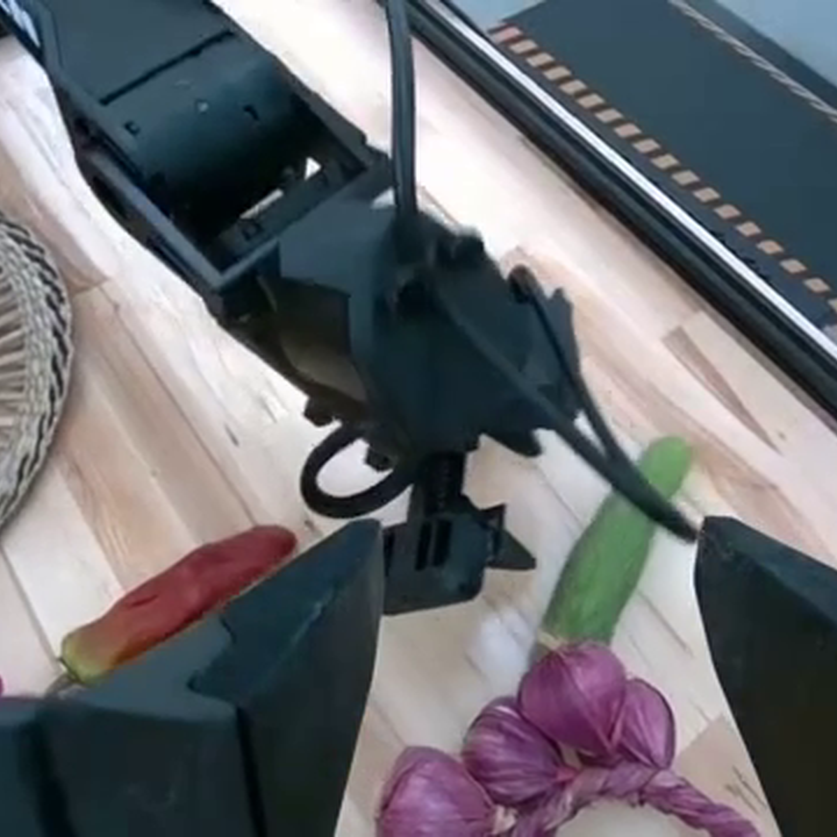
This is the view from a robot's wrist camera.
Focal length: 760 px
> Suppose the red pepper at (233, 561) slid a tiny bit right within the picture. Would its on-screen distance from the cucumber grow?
no
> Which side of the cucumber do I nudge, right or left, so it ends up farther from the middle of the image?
left
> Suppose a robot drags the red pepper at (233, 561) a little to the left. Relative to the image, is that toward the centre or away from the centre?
away from the centre
